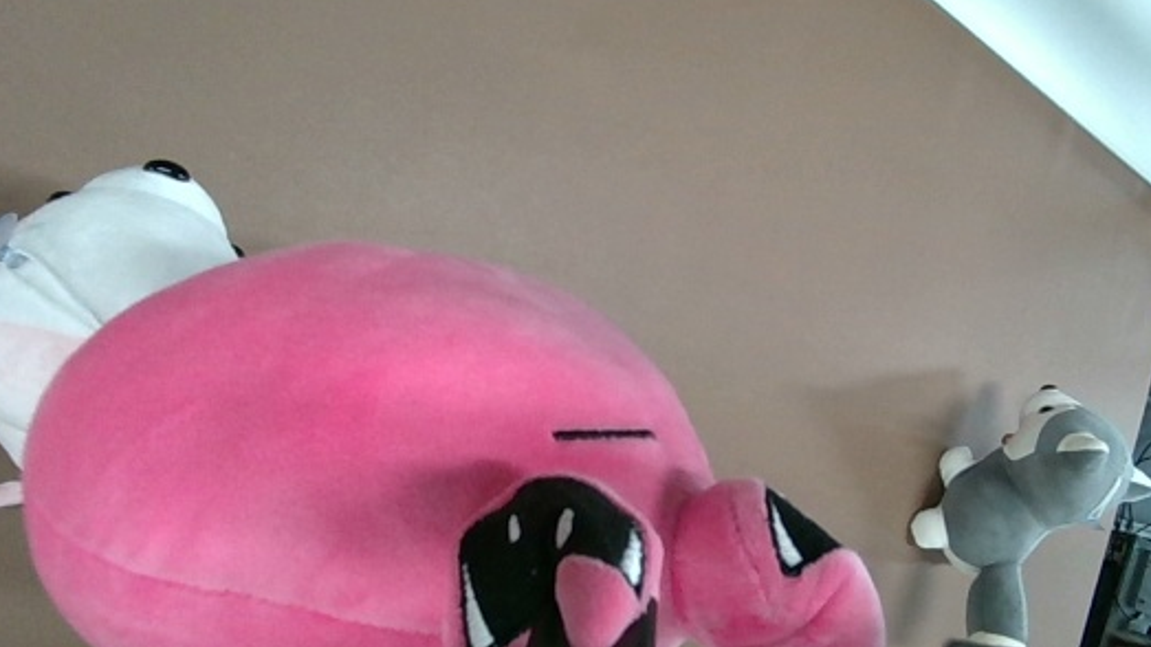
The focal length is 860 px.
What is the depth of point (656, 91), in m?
0.60
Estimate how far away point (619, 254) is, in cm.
59.8
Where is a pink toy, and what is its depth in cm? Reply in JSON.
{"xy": [322, 472], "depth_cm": 17.2}
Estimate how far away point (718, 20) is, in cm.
62.1
